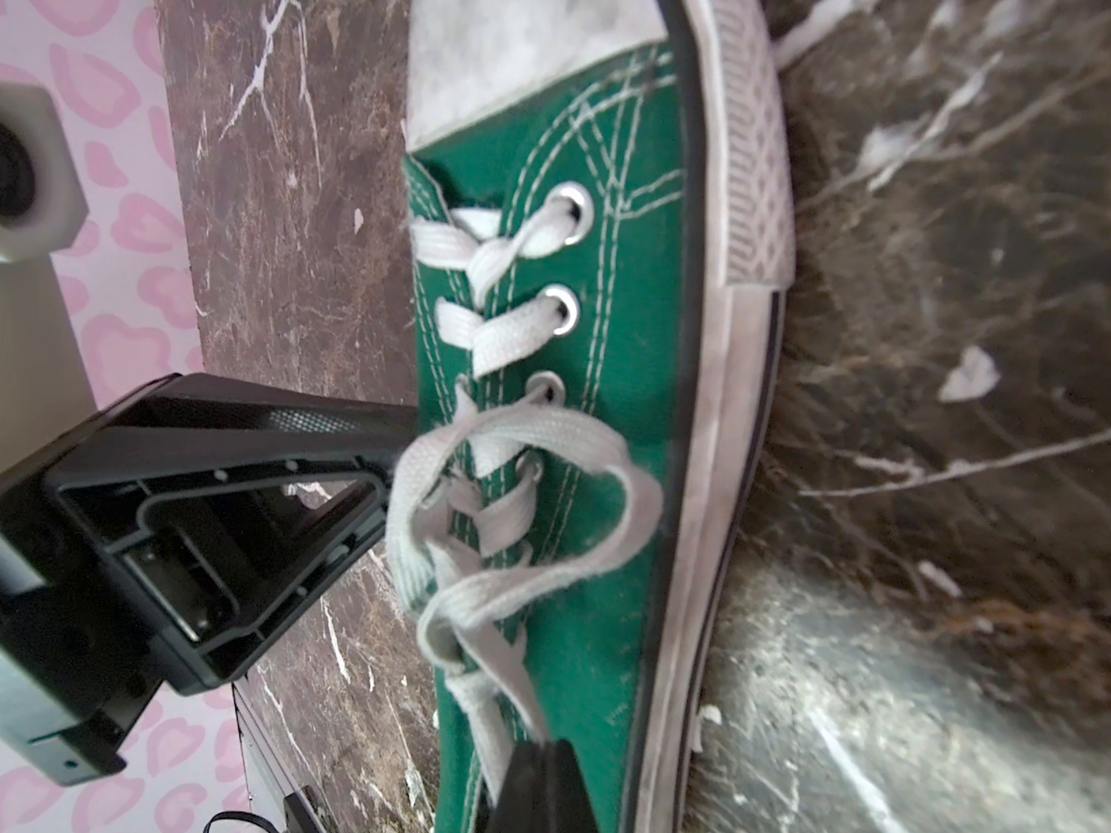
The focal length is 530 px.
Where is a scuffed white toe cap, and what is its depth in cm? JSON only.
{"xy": [493, 46], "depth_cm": 10.0}
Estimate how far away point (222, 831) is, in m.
0.674
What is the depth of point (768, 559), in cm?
11.8
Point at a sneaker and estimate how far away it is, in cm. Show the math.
Position in the image: (604, 243)
Opposite edges: (403, 456), (751, 471)
Size in pixels = √((751 − 403)² + (471 − 456)²) = 348 px
Physical size ≈ 6.9 cm
Depth = focal length × physical size / size in pixels = 530 × 6.9 / 348 = 10.5 cm
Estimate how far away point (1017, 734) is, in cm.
8.9
